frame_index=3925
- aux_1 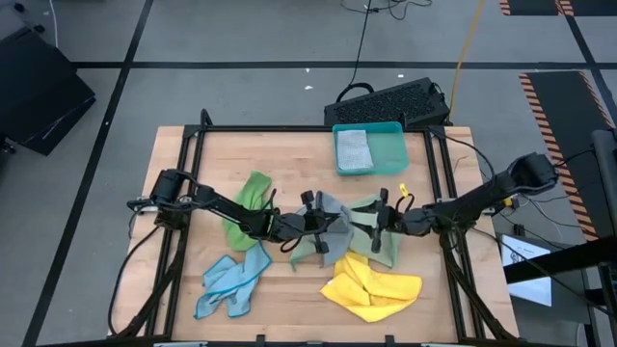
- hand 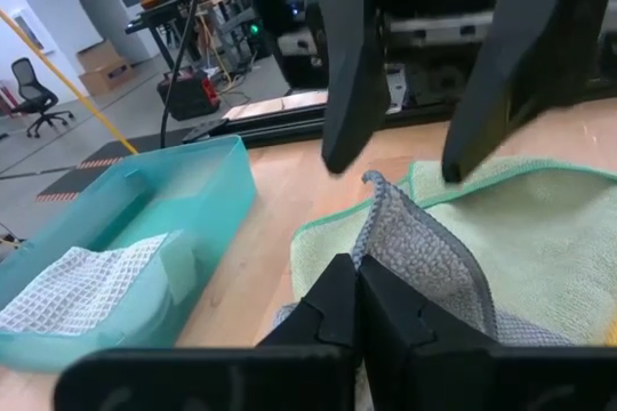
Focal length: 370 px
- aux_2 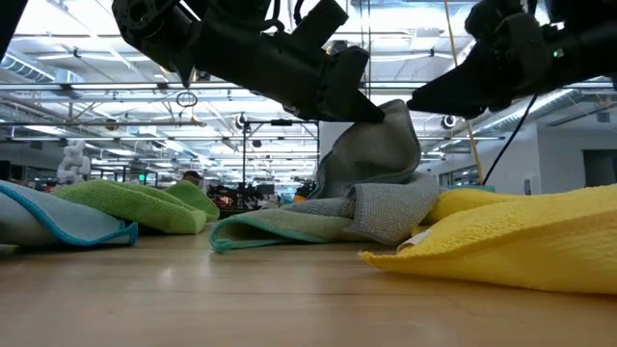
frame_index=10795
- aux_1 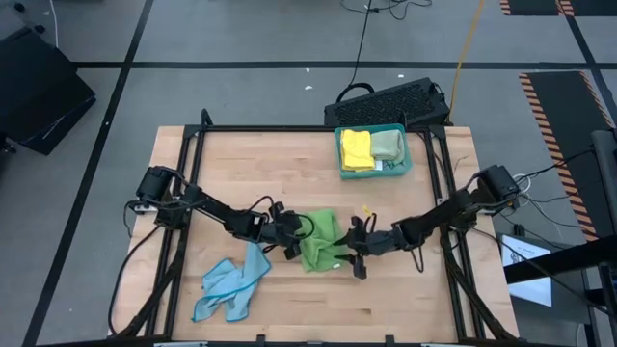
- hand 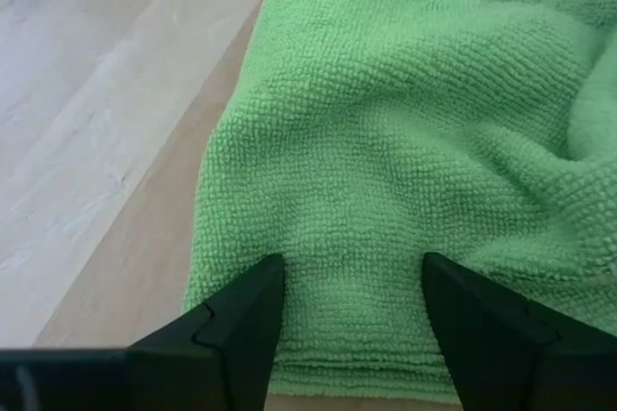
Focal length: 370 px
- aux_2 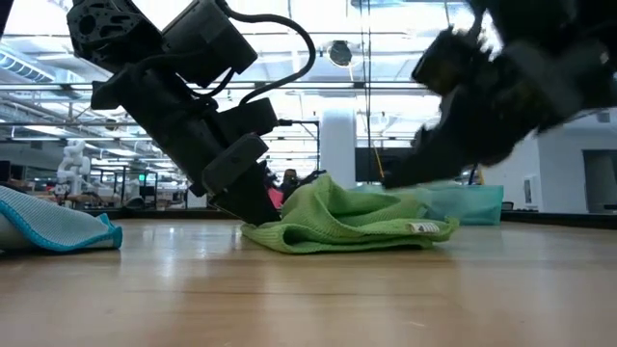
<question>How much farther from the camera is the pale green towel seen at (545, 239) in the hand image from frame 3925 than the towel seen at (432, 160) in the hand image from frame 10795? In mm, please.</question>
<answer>130</answer>
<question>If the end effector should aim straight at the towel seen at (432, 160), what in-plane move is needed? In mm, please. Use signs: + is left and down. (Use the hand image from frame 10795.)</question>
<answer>-22, -32</answer>
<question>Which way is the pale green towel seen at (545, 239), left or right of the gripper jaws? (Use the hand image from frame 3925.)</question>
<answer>right</answer>
